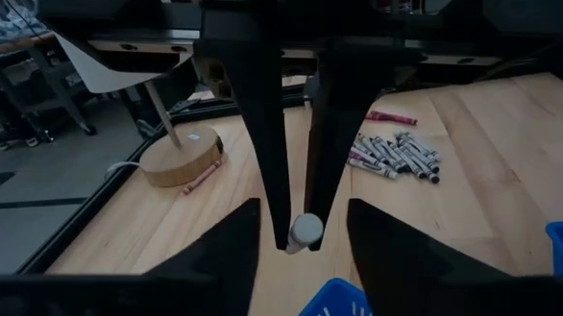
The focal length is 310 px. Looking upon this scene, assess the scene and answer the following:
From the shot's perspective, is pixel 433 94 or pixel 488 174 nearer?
pixel 488 174

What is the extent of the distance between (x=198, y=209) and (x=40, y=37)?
132.31 inches

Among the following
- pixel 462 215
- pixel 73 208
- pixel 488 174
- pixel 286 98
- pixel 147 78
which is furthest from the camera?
pixel 73 208

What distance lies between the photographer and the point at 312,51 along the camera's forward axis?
0.394 ft

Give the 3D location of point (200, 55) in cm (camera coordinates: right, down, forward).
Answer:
(-2.8, -3.5, 10.5)

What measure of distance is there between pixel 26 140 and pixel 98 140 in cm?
101.7

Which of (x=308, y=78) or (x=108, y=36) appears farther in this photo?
(x=308, y=78)

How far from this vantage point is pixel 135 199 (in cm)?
48.7

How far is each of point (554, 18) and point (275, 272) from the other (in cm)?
28.4

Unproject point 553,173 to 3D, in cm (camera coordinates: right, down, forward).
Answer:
(29.9, 1.7, 33.8)

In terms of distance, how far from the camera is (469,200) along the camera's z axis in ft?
1.092

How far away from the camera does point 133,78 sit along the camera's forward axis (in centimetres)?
40.2

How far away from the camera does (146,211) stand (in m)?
0.453

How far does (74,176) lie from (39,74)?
1494 mm

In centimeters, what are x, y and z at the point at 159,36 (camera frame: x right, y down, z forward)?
(-4.7, -4.7, 12.0)

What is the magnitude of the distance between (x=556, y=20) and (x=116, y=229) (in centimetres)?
48.8

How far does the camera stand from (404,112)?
1.700 feet

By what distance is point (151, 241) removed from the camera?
396mm

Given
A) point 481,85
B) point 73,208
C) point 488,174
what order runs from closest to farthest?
point 488,174 < point 481,85 < point 73,208

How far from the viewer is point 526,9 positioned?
0.102 metres

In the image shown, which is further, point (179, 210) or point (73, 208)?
point (73, 208)

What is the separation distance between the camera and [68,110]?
3.225 m

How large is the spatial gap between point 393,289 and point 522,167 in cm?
37.6
